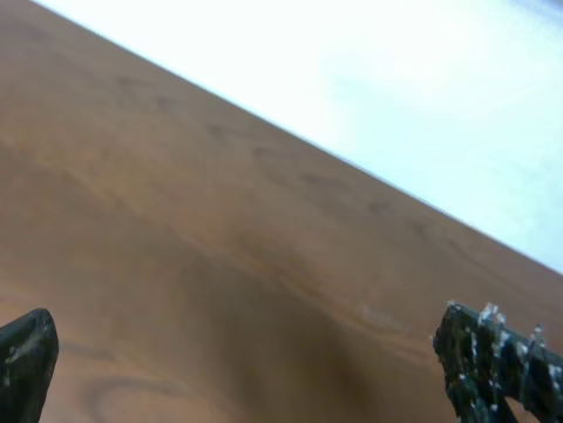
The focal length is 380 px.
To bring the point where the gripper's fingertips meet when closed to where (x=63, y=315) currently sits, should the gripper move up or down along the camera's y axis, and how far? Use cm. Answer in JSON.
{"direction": "down", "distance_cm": 8.6}

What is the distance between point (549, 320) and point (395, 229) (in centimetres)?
30.2

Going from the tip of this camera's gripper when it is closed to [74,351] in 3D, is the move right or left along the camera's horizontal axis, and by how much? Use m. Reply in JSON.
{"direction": "left", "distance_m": 0.219}

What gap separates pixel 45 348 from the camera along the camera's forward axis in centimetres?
8.0

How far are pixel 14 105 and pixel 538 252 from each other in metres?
1.003

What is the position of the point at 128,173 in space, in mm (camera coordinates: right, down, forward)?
(-239, -60, 572)

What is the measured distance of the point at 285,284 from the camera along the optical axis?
21.80 inches

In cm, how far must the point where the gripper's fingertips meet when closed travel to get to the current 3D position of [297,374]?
42.2

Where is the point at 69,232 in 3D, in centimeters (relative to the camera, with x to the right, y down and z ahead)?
(-28.2, 2.7, 47.9)

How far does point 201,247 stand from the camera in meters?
0.540

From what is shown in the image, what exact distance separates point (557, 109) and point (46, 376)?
2.484ft

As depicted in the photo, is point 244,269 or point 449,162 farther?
point 449,162

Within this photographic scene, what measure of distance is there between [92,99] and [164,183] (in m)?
0.225

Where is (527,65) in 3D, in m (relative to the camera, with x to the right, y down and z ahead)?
(0.363, -0.218, 0.604)

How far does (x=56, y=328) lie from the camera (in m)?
0.084

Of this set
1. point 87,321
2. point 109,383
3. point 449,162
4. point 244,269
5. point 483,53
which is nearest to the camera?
point 109,383

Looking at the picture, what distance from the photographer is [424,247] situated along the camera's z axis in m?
0.712

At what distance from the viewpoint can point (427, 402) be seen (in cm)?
52.3

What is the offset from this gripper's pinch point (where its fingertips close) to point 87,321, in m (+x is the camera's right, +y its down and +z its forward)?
(-0.216, 0.094, 0.327)

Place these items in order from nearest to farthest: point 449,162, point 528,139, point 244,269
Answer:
point 244,269, point 528,139, point 449,162

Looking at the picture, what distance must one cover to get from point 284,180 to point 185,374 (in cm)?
37.4

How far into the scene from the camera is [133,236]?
51.0 cm

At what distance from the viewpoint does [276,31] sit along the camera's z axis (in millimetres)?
657

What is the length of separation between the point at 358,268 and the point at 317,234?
0.275 ft

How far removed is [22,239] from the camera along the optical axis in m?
0.450

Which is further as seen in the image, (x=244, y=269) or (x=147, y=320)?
(x=244, y=269)
